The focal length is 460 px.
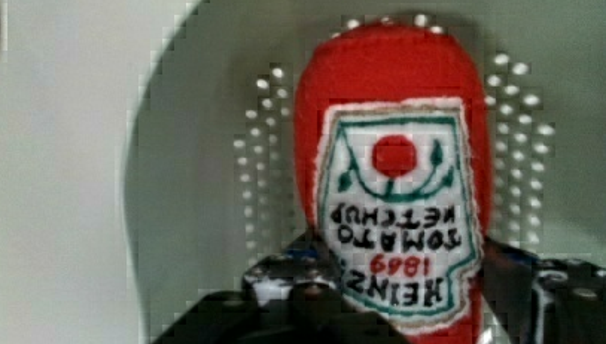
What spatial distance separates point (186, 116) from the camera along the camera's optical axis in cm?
18.4

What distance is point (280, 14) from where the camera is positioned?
0.576 feet

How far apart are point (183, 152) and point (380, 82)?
0.288ft

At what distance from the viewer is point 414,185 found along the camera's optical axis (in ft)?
0.463

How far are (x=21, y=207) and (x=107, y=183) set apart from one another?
0.109ft

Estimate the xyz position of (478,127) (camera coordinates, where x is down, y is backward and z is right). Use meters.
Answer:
(-0.015, -0.150, 0.057)

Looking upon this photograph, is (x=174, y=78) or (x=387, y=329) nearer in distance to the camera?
(x=387, y=329)

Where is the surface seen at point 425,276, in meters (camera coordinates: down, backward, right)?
(0.032, -0.143, 0.038)

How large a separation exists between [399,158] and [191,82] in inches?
3.51

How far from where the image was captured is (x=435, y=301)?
144 millimetres

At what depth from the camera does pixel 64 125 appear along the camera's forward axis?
17.8 centimetres

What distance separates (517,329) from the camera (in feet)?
0.423

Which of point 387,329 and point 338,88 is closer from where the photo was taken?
point 387,329

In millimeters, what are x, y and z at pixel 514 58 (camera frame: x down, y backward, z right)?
(-44, -177, 82)

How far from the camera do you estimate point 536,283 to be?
12.0cm

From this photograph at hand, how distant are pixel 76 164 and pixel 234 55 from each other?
0.075 metres

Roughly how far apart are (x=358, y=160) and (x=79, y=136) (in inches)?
4.35

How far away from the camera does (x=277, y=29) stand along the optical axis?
17.8 centimetres

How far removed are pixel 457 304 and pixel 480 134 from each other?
5.5 cm

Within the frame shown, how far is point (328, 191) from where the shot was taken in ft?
0.482

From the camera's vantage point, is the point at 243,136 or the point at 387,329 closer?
the point at 387,329
